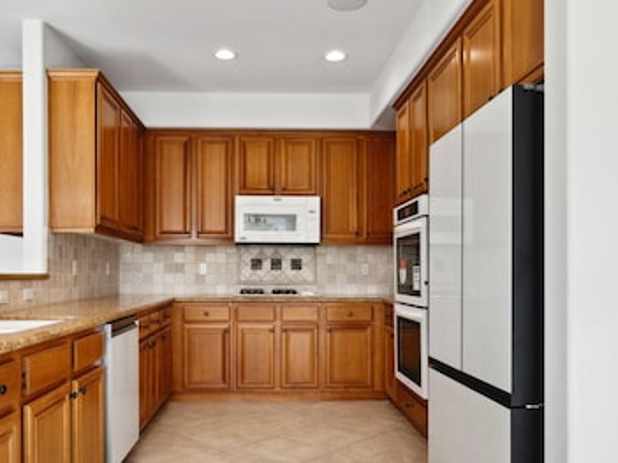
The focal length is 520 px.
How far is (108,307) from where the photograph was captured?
295cm

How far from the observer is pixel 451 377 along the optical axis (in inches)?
86.6

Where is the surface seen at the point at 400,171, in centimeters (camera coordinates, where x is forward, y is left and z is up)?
(398, -66, 43)

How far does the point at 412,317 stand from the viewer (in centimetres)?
312

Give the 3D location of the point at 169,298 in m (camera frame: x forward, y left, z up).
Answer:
(4.13, 1.15, -0.55)

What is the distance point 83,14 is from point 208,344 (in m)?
2.52

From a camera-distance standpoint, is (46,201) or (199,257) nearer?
(46,201)

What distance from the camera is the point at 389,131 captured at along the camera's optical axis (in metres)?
4.82

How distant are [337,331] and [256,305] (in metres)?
0.71

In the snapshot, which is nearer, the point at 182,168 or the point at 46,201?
the point at 46,201

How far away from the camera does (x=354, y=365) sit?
4284mm

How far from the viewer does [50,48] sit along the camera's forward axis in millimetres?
3314

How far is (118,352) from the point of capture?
8.41 feet

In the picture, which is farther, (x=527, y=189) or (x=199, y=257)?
(x=199, y=257)

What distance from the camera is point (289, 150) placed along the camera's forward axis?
15.4 ft

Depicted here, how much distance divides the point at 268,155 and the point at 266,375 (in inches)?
75.8

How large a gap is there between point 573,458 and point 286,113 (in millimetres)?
3755

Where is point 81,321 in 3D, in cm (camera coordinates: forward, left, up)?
(208, 96, -38)

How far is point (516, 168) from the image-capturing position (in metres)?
1.80

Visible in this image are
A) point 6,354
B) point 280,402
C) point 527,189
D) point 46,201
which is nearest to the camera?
point 6,354

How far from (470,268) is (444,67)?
5.02 feet

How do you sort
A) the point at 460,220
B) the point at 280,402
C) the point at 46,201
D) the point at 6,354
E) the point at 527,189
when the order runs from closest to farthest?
the point at 6,354
the point at 527,189
the point at 460,220
the point at 46,201
the point at 280,402

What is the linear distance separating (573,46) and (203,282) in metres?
3.74
